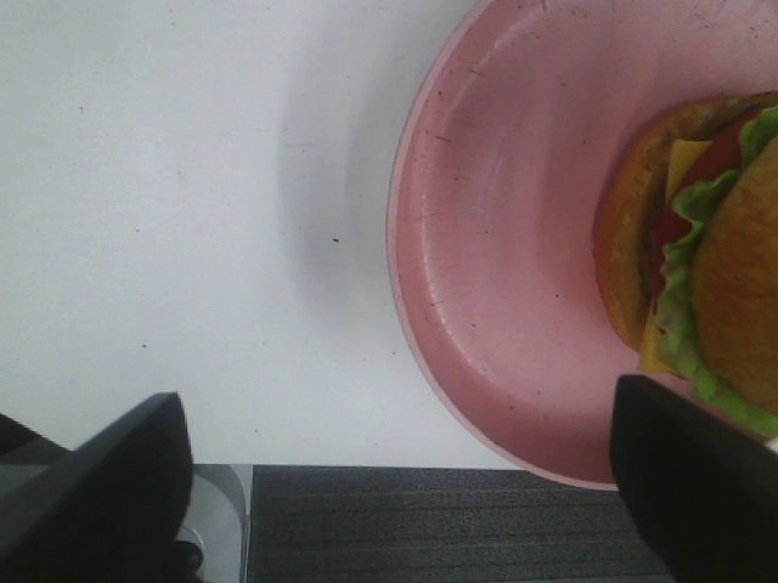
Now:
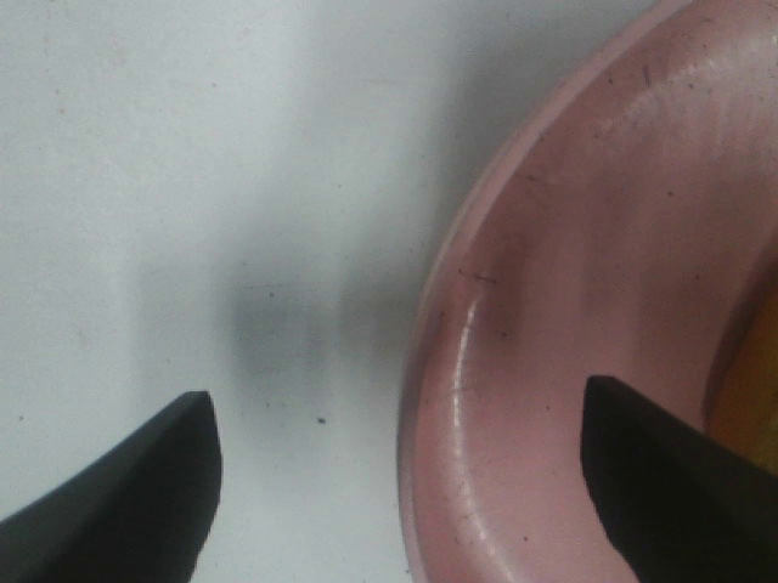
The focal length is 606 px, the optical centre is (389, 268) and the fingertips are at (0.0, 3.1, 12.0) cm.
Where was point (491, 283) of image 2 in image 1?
[445, 142]
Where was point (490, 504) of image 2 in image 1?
[448, 298]
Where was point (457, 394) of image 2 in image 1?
[425, 219]
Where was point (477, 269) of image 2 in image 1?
[436, 131]
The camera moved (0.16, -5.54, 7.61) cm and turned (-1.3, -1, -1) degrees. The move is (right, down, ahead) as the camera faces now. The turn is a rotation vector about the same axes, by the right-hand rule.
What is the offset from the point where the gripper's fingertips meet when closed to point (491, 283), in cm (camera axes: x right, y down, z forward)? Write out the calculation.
In image 1: (445, 142)
Lens distortion: small
Corrected for the turn = (445, 142) rotated by (1.3, 1, 1) degrees = (458, 128)
Disparity in y = 128 - 283 = -155 px
Pixels from centre = 128 - 268 = -140 px
Depth = (focal length * move down - pixels from centre * move ahead) / disparity = (606 * (-5.54) - (-140) * 7.61) / (-155) = (-3357.24 - (-1065.4)) / (-155) = -2291.84 / (-155) = 14.8 cm
Right of the camera = (x - centre x) * depth / focal length = (491 - 389) * 14.8 / 606 = 2.5 cm
Down from the camera = (y - centre y) * depth / focal length = (283 - 268) * 14.8 / 606 = 0.4 cm
From the fingertips = (right, down, depth) - fingertips = (2.5, 0.4, 14.8) - (0.0, 3.1, 12.0) = (2.5, -2.7, 2.8) cm
If I closed now, would that point be between the fingertips? no
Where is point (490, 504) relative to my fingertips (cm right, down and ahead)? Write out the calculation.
In image 1: (448, 298)
Lens distortion: small
Corrected for the turn = (448, 298) rotated by (1.3, 1, 1) degrees = (458, 285)
Disparity in y = 285 - 504 = -219 px
Pixels from centre = 285 - 268 = 17 px
Depth = (focal length * move down - pixels from centre * move ahead) / disparity = (606 * (-5.54) - 17 * 7.61) / (-219) = (-3357.24 - 129.37) / (-219) = -3486.61 / (-219) = 15.9 cm
Right of the camera = (x - centre x) * depth / focal length = (490 - 389) * 15.9 / 606 = 2.7 cm
Down from the camera = (y - centre y) * depth / focal length = (504 - 268) * 15.9 / 606 = 6.2 cm
From the fingertips = (right, down, depth) - fingertips = (2.7, 6.2, 15.9) - (0.0, 3.1, 12.0) = (2.7, 3.1, 3.9) cm
If I closed now, would that point be between the fingertips? no
